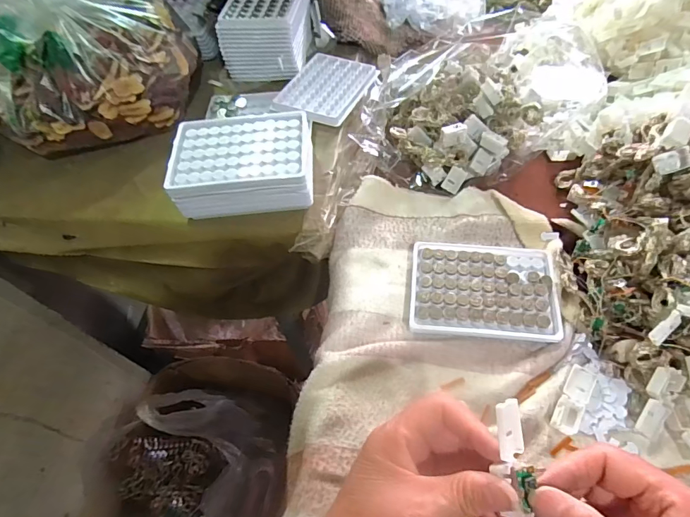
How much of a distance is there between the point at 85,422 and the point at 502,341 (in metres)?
0.733

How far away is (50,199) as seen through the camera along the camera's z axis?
1.580 feet

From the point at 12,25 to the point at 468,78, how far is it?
0.470m

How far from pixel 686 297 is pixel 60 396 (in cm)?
84.0

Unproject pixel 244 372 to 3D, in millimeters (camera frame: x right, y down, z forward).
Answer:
(-199, 230, 836)

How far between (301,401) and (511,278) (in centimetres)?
21.9

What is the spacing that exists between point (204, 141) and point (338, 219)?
0.155m

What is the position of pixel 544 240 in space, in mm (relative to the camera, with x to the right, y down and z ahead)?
(201, -17, 412)

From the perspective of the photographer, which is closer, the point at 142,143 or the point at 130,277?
the point at 142,143

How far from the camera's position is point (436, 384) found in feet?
1.125

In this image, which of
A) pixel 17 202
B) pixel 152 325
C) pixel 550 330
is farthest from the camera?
pixel 152 325

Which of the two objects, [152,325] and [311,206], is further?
[152,325]

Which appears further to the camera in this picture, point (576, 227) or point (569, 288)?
point (576, 227)

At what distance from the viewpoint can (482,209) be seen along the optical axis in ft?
1.437

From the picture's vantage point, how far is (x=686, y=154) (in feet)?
1.161

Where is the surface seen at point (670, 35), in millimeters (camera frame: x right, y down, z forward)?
(410, -279, 518)

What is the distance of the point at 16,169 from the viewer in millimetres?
519

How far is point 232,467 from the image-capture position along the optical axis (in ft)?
2.266

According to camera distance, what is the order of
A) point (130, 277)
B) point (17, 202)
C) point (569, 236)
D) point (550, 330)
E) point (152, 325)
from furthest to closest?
point (152, 325), point (130, 277), point (17, 202), point (569, 236), point (550, 330)

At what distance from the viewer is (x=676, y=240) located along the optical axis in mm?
331

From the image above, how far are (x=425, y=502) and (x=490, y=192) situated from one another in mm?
336

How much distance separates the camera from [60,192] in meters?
0.483

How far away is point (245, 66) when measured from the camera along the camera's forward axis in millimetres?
556
